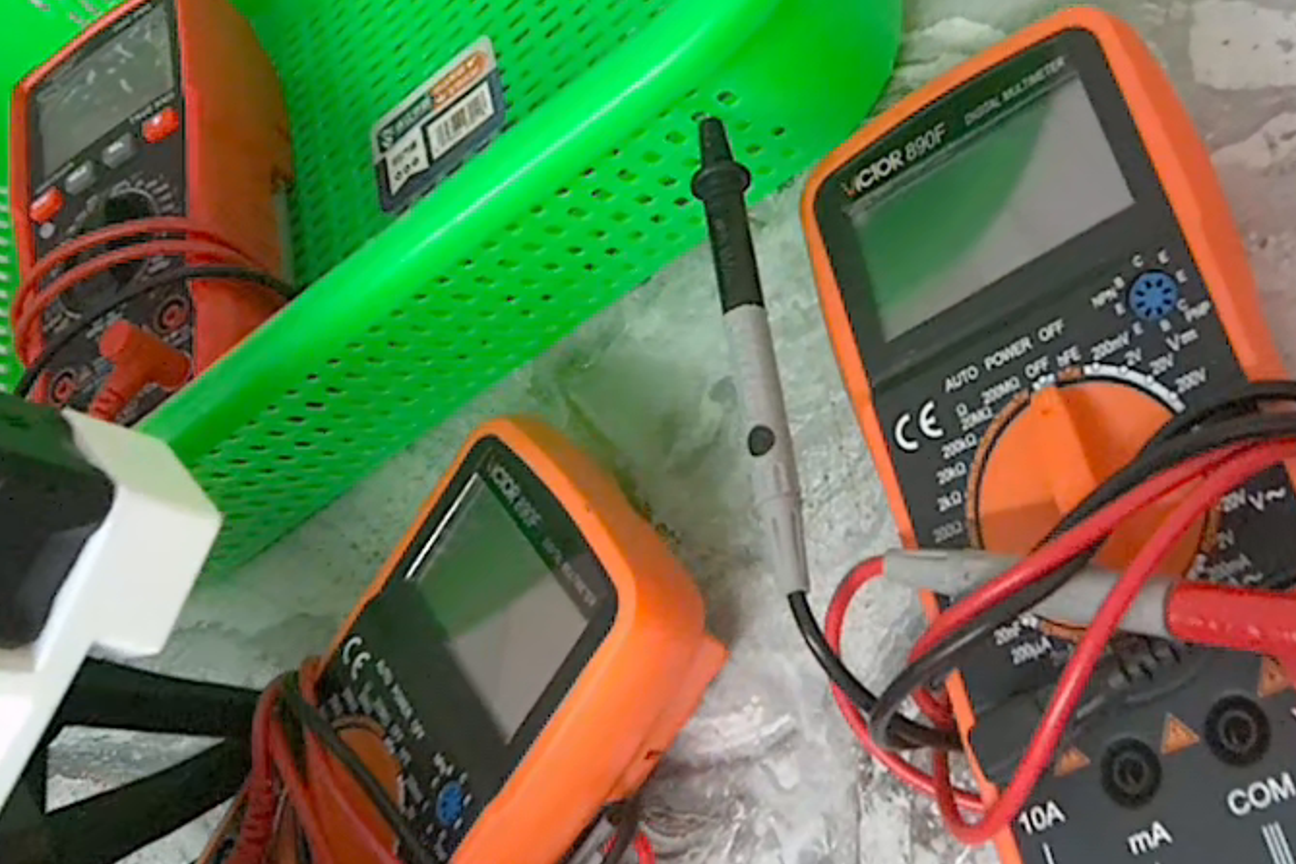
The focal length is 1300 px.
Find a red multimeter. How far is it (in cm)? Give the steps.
Position in the image: (138, 155)
Edge pixels: (13, 206), (287, 188)
Apparent span = sqrt((287 - 13)**2 + (206 - 188)**2) = 275 px
Physical span ~ 8.7 cm
Depth = focal length * physical span / apparent span = 1300 * 8.7 / 275 = 41.1 cm
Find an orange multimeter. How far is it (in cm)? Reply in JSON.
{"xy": [520, 597], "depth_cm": 28.5}
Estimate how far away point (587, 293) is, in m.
0.342
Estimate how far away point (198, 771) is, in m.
0.307
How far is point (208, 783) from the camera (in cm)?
30.8
